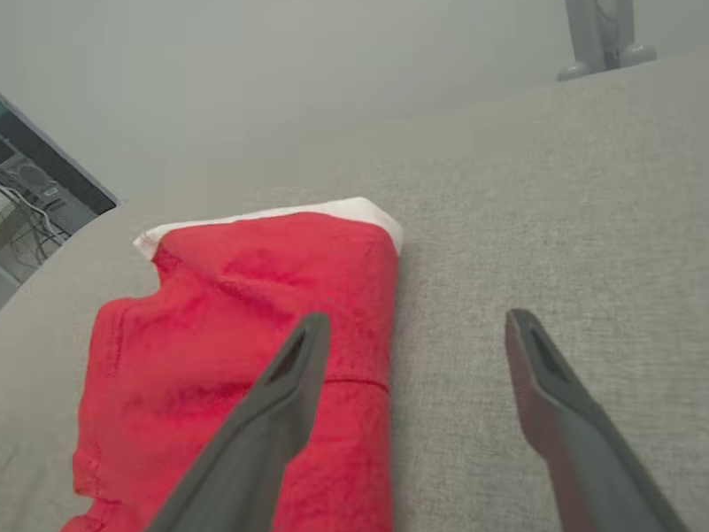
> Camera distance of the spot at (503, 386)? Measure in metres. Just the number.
0.157
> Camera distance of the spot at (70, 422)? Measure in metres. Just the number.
0.306
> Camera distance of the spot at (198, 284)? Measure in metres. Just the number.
0.220
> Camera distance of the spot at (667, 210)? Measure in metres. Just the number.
0.172
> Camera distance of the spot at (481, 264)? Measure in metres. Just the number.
0.206
